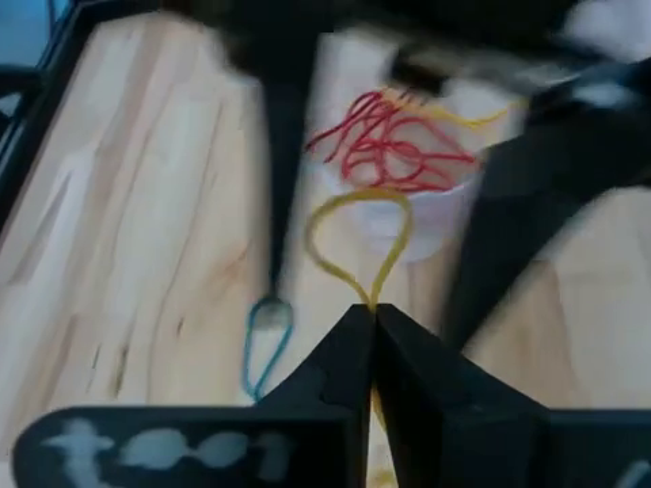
- the spot at pixel x=214, y=155 depth estimate: 34 cm
- distance from the spot at pixel x=122, y=54 to the spot at pixel x=214, y=155: 19 cm
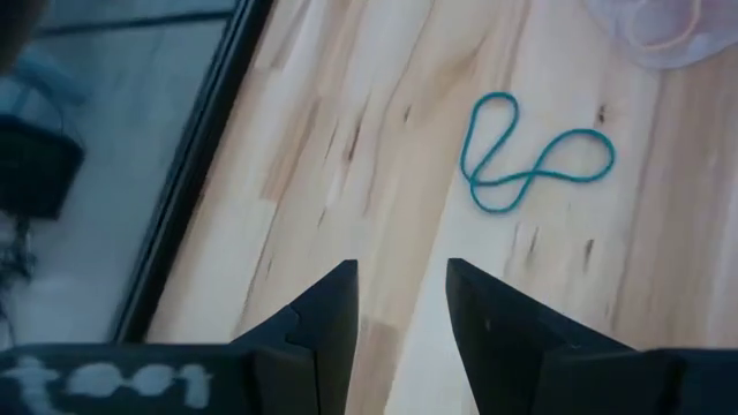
- the spot at pixel x=141, y=155 depth estimate: 199 cm
- distance from the spot at pixel x=645, y=135 to the spot at pixel x=55, y=289: 267 cm
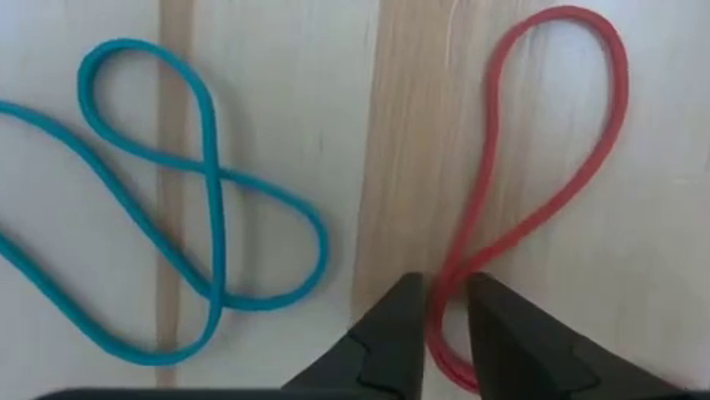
- the spot at pixel x=248, y=121 depth estimate: 9 cm
- distance from the spot at pixel x=614, y=372 to the spot at pixel x=571, y=143: 5 cm
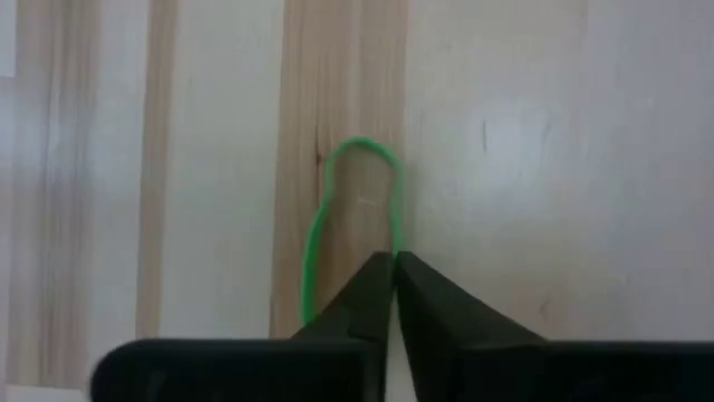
- the spot at pixel x=336, y=262 depth estimate: 11 cm
- distance from the spot at pixel x=540, y=22 to the spot at pixel x=336, y=262: 9 cm
